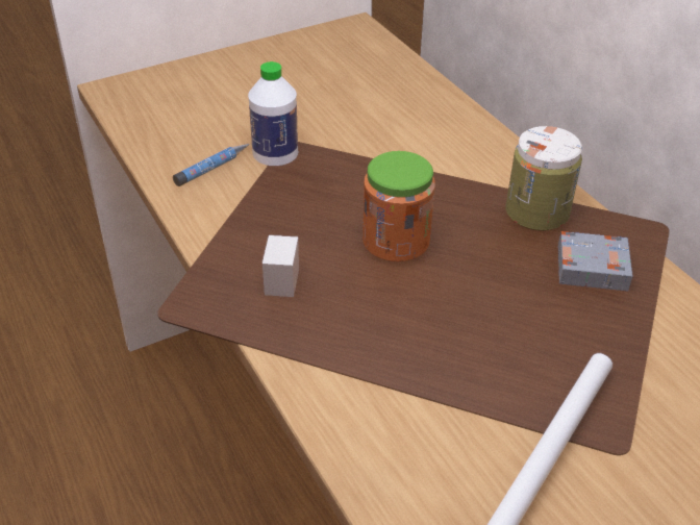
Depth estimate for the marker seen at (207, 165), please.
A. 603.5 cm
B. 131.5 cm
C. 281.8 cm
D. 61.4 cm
B
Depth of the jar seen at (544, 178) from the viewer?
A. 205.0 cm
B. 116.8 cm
B
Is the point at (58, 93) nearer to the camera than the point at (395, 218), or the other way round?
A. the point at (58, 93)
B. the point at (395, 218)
B
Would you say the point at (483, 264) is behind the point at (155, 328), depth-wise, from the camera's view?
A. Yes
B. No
B
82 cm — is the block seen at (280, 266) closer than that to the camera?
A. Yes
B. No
B
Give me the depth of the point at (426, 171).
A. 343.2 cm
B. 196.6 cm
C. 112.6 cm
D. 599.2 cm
C
